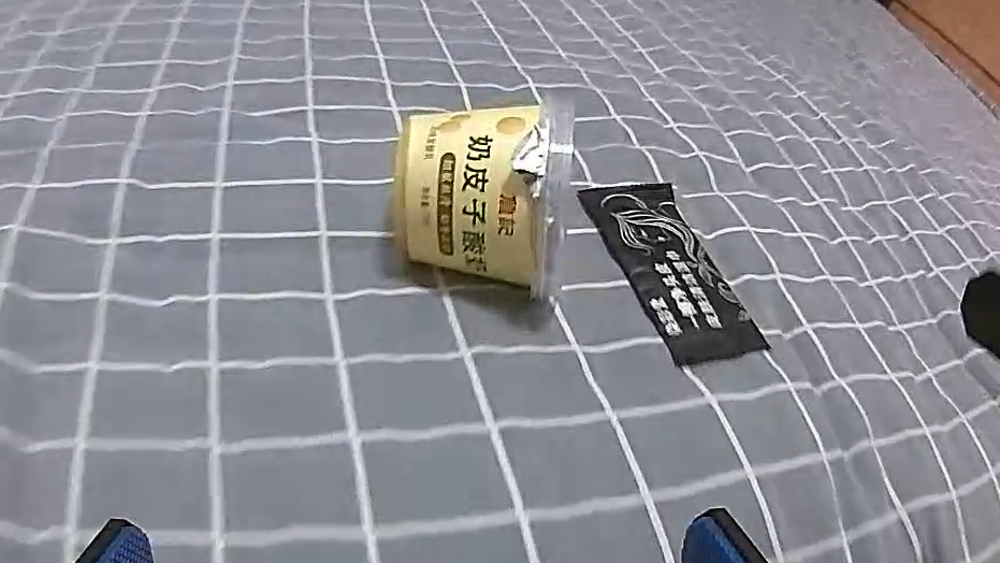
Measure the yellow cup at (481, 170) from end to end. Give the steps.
True span: about 7.0 cm
Edges: (466, 275), (491, 107)
Span in the image = sqrt((491 - 466)^2 + (275 - 107)^2) = 170 px
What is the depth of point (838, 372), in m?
0.288
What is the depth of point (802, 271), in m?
0.341
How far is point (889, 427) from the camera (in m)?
0.269
